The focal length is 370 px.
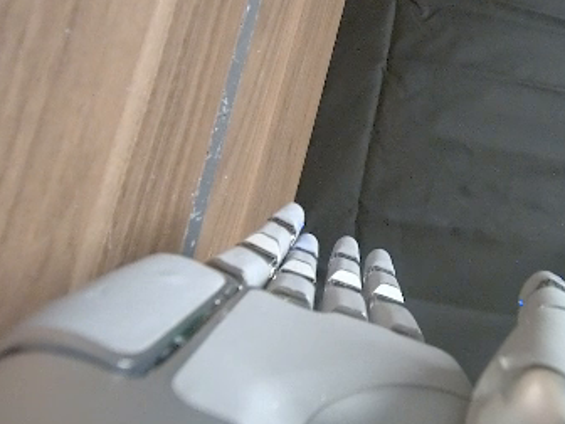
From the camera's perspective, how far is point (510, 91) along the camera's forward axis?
17.60 inches

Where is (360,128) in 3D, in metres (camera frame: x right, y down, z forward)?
(0.105, -0.102, 0.490)

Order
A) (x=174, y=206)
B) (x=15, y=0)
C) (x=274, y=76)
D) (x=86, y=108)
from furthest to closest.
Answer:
(x=274, y=76)
(x=174, y=206)
(x=86, y=108)
(x=15, y=0)

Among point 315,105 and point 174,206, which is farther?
point 315,105

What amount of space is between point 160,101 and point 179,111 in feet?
0.056

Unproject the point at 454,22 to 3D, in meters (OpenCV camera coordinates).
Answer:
(0.230, -0.237, 0.468)

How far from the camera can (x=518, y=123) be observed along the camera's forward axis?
0.443 m

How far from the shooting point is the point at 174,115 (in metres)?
0.203

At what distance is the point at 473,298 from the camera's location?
453 millimetres

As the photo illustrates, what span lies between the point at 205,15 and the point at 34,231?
0.123m

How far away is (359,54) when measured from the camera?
49.7 cm

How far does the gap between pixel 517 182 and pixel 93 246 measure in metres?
0.472

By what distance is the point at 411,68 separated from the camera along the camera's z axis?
1.570ft

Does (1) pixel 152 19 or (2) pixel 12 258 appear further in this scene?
(1) pixel 152 19

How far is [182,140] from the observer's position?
21.5cm

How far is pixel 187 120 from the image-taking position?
0.215m

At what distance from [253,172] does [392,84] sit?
260 millimetres

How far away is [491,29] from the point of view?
456mm

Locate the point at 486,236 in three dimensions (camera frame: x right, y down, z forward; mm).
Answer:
(272, 30, 451)

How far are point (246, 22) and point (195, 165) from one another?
9.1 cm

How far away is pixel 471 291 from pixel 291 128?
302 millimetres

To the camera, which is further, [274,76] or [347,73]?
[347,73]

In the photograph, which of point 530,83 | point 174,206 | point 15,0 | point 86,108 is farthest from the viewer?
point 530,83
